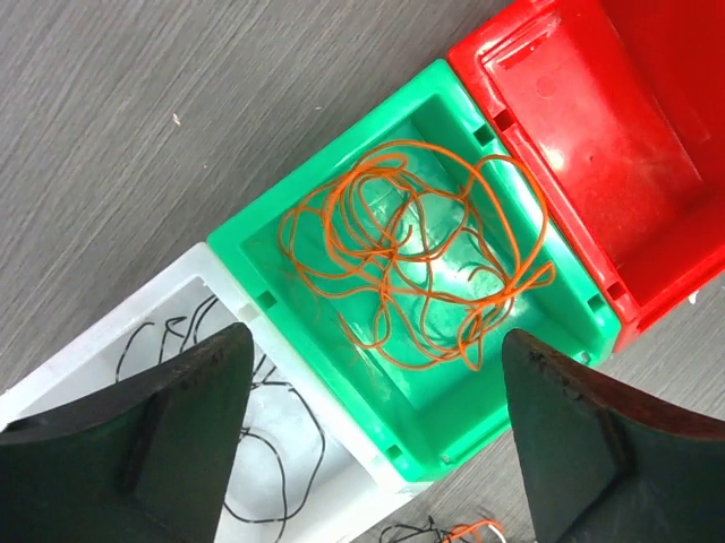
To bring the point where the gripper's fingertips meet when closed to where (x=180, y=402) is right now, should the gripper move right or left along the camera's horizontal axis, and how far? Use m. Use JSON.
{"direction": "left", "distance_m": 0.040}

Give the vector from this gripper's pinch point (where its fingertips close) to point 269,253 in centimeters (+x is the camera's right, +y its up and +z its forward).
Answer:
(-4.7, 2.7, 7.9)

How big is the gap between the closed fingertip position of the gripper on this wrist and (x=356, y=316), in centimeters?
13.5

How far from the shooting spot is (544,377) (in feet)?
0.355

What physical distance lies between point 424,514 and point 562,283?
18.9 cm

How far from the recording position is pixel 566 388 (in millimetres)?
94

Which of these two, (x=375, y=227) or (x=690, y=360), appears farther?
(x=690, y=360)

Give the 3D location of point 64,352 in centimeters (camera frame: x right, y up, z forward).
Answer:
(-12.4, -3.4, 20.7)

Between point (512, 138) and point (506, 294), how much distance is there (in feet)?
0.313

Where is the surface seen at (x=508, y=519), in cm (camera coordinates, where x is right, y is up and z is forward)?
(9.7, -16.5, 31.8)

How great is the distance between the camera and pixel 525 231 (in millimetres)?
208

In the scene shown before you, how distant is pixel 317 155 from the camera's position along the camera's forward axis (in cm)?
19.5

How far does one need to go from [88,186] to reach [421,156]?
0.595 ft

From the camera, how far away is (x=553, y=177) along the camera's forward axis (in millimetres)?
200

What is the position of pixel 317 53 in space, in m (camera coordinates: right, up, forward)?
(-0.024, 0.116, 0.262)

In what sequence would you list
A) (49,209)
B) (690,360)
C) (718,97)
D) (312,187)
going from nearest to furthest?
1. (312,187)
2. (718,97)
3. (49,209)
4. (690,360)

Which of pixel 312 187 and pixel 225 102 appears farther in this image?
pixel 225 102

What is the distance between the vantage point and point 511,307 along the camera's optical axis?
0.925 feet

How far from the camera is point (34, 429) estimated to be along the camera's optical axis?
0.071m

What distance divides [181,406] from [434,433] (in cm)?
20.0

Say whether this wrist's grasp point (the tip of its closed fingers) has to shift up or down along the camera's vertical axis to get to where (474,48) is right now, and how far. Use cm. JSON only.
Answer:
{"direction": "up", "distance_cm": 10.6}

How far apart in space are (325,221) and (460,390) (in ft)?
0.419

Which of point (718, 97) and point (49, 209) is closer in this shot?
point (718, 97)

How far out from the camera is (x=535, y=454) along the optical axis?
0.115 m

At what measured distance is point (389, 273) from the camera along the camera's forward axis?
0.916ft

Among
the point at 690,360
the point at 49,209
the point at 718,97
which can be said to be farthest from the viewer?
the point at 690,360

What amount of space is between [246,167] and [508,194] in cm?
14.5
